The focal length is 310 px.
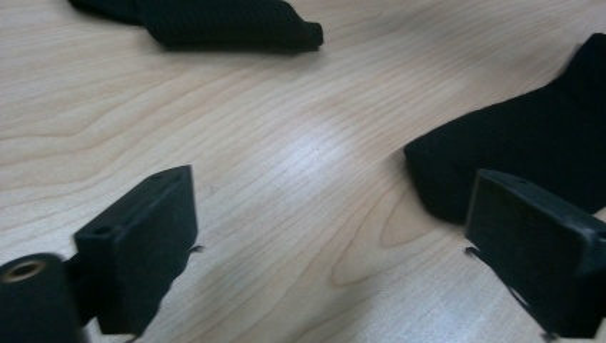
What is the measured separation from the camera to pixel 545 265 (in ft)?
0.220

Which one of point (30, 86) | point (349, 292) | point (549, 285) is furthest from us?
point (30, 86)

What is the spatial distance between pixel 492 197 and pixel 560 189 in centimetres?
12.2

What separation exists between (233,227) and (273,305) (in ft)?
0.111

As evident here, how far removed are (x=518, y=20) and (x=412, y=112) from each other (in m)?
0.186

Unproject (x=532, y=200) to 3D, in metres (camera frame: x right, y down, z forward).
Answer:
(0.054, 0.007, 0.072)

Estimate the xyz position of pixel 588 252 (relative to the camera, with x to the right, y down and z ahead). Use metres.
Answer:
(0.055, 0.015, 0.059)

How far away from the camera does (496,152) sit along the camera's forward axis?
0.171m

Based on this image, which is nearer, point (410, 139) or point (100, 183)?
point (100, 183)

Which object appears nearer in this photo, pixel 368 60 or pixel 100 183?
pixel 100 183

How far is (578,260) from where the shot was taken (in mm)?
60

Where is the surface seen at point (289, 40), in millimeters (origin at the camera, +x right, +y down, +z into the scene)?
(-8, -76, 180)

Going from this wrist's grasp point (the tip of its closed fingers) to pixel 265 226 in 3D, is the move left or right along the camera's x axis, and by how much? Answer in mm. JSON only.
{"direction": "left", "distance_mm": 25}

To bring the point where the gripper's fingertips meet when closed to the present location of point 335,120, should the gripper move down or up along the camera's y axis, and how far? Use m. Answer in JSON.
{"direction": "up", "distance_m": 0.035}

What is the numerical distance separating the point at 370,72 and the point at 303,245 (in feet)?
0.406

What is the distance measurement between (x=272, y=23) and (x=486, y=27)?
19.5cm

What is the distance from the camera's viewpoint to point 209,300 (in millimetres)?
110

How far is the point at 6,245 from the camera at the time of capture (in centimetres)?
10.8

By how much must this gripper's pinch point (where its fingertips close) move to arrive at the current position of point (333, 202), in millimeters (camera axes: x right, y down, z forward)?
(4, 6, 27)

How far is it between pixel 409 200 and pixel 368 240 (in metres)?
0.032

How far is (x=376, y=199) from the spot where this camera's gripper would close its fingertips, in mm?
40

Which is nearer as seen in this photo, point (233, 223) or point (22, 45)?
point (233, 223)

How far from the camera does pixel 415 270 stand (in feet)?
0.423

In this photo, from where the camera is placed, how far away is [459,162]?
0.156m

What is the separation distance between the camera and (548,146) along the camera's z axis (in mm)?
183

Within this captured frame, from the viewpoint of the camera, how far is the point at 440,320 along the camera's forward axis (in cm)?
12.0

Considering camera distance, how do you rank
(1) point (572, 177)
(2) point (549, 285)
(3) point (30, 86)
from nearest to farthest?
(2) point (549, 285) → (3) point (30, 86) → (1) point (572, 177)
